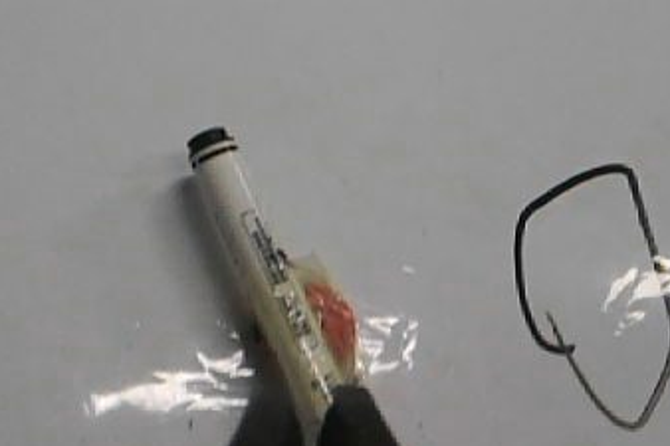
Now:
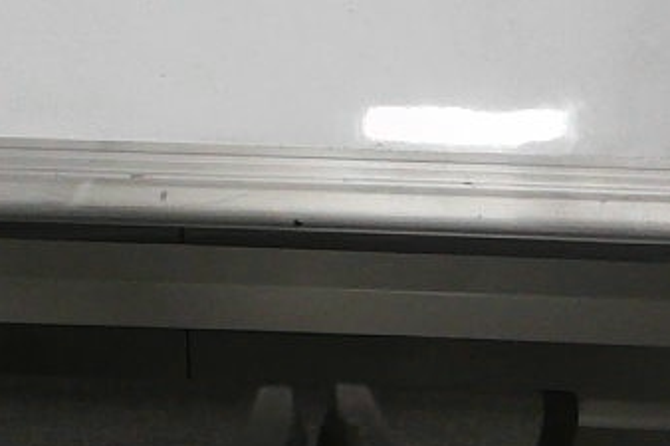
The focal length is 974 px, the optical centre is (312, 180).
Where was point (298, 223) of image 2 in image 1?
out of view
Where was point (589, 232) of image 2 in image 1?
out of view
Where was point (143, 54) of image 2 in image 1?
out of view
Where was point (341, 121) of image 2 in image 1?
out of view
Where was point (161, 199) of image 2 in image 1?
out of view
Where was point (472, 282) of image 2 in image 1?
out of view
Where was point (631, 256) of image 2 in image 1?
out of view
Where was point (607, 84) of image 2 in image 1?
out of view
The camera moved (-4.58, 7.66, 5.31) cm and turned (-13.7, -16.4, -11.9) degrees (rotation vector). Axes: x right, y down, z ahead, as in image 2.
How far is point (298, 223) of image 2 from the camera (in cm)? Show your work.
In image 1: out of view, so can't triangulate
Depth by eye ≈ 24.4 cm
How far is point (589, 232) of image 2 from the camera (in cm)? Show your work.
In image 1: out of view, so can't triangulate
Depth by eye ≈ 24.4 cm
